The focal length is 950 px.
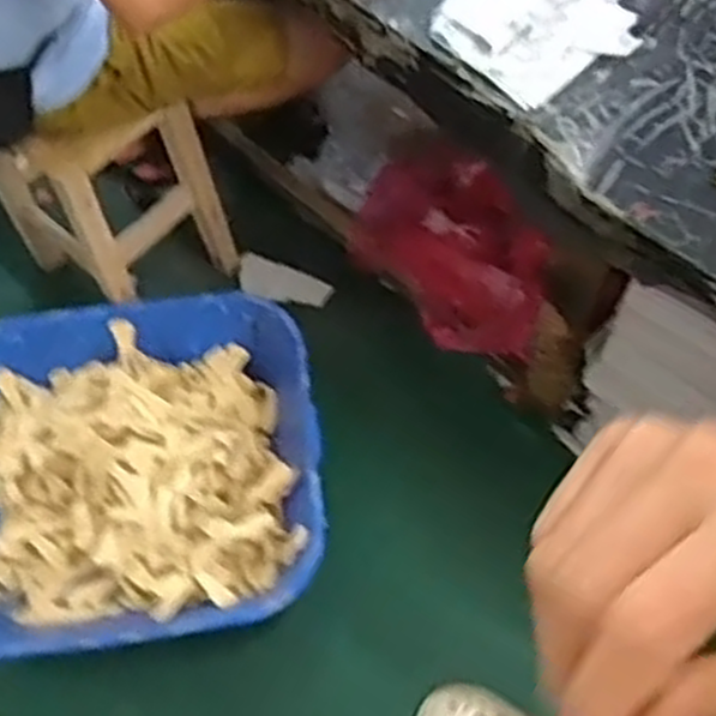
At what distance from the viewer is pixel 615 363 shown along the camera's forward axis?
128.3cm

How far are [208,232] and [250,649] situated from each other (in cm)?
69.4

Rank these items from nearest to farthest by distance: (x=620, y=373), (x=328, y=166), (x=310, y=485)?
(x=620, y=373) → (x=310, y=485) → (x=328, y=166)

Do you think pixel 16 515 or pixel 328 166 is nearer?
pixel 16 515

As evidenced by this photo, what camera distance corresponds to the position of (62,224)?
165.7 cm

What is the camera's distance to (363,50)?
1.16m

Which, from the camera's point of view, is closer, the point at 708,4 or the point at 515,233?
the point at 708,4

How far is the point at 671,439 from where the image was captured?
25.6cm

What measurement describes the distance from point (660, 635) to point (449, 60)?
0.96 metres

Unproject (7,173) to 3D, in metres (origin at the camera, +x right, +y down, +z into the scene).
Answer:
(-0.584, -0.308, 1.584)

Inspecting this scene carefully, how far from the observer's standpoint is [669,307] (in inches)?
46.69

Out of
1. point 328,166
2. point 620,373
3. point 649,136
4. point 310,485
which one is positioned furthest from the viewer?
point 328,166

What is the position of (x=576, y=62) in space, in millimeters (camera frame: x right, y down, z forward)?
(247, -334, 1055)

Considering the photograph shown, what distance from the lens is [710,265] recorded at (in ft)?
3.04

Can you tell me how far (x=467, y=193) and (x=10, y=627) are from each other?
93.8cm

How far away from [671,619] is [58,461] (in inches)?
53.94

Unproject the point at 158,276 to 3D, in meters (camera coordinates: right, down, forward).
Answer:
(-0.357, -0.147, 1.715)

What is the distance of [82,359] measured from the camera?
1.61 meters

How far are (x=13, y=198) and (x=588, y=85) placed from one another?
1015 mm

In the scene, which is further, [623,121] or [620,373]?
[620,373]

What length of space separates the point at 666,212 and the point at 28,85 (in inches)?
31.78

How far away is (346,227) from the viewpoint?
65.59 inches

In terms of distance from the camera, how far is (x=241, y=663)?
4.758 ft
